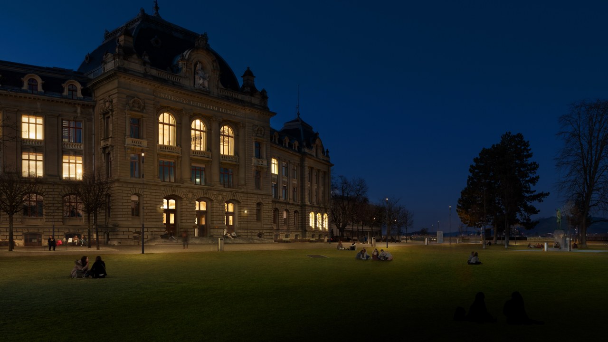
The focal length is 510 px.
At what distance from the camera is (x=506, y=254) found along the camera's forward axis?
50.2 m

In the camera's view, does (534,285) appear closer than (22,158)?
Yes

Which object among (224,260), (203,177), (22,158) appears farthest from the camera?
(203,177)

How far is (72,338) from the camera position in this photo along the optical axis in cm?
1158

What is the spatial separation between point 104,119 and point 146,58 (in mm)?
9179

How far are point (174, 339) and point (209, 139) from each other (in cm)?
6265

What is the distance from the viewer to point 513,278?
25188 mm

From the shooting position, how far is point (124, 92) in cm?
6134

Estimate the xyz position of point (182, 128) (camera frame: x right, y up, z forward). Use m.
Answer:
(-16.48, 5.75, 68.88)

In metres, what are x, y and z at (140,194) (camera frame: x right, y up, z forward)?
(-20.11, -2.90, 62.78)

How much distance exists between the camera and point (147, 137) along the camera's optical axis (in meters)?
63.8

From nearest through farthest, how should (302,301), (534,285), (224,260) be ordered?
(302,301) → (534,285) → (224,260)

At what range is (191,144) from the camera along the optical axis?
70000mm

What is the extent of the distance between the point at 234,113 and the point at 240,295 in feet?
195

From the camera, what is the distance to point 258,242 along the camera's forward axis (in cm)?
7112

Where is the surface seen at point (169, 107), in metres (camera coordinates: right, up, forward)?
(-17.69, 8.42, 67.12)

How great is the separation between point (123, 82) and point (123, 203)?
14545 mm

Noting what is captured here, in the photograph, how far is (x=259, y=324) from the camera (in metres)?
13.2

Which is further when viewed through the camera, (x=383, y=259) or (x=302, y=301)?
(x=383, y=259)

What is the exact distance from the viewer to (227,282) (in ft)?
73.4

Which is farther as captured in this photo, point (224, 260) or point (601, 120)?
point (601, 120)

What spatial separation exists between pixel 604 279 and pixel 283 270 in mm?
16614

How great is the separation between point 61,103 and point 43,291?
49.2 meters
